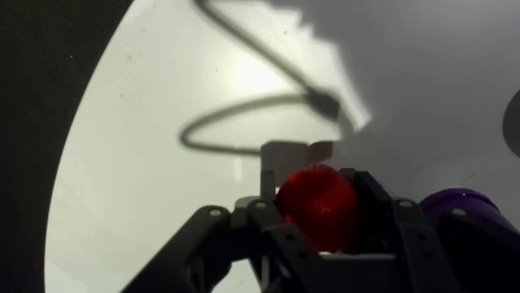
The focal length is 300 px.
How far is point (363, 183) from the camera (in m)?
0.153
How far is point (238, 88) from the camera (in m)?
0.175
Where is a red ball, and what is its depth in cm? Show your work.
Location: (317, 197)
Endpoints: (290, 176), (354, 235)
Apparent span = sqrt((354 - 290)^2 + (235 - 176)^2) = 87 px
Real span ≈ 4.2 cm
Distance from the camera = focal length * real span / apparent span = 300 * 4.2 / 87 = 14.5 cm
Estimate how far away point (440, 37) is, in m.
0.149
